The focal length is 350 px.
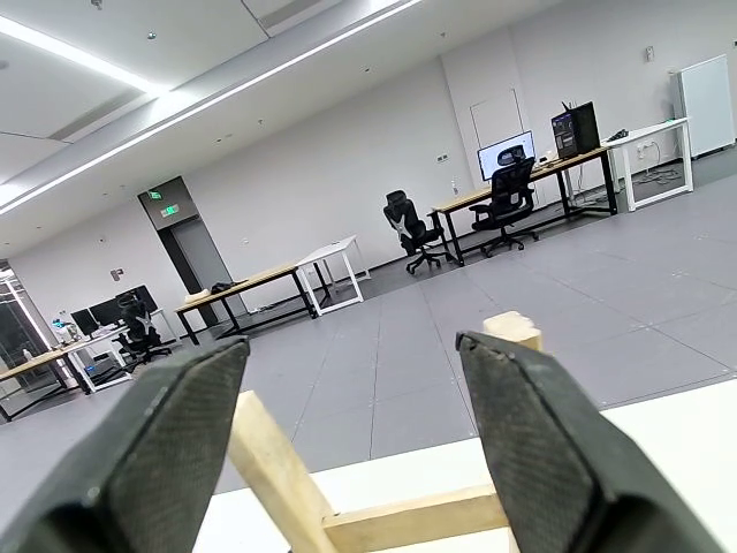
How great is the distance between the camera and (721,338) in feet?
4.185

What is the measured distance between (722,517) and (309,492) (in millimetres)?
296

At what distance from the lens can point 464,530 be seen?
0.204 metres

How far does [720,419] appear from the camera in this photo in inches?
11.97

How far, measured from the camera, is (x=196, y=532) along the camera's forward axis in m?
0.075

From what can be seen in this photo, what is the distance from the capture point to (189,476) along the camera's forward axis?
6.9 centimetres

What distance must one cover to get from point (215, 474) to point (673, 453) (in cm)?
37.9

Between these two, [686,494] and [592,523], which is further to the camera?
[686,494]

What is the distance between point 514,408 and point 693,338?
1765mm

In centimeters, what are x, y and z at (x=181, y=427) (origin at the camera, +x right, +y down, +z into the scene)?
(-3.4, 2.2, 6.6)

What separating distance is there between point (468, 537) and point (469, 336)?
286mm

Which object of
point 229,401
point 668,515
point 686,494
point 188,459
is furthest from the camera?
point 686,494

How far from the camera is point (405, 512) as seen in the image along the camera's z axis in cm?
20.2

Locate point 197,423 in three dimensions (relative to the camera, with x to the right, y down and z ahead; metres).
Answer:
(-0.033, 0.024, 0.072)

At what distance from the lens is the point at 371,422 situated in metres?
1.589

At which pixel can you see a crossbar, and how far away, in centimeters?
(409, 520), 20.3 centimeters

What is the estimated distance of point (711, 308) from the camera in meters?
1.437

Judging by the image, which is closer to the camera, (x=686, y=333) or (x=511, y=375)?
(x=511, y=375)
